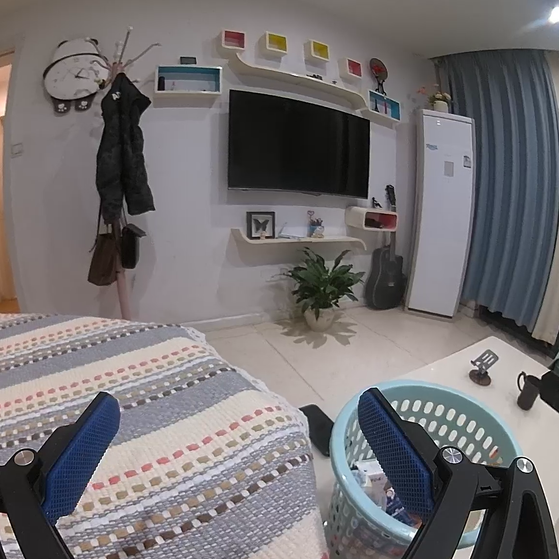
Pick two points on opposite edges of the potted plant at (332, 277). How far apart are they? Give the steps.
Physical span ≈ 43.8 cm
Opposite edges: (296, 301), (352, 265)
Span in pixels = √((352 − 296)² + (301 − 265)²) = 67 px
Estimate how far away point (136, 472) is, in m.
0.183
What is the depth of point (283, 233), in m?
1.930
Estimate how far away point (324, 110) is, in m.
1.632
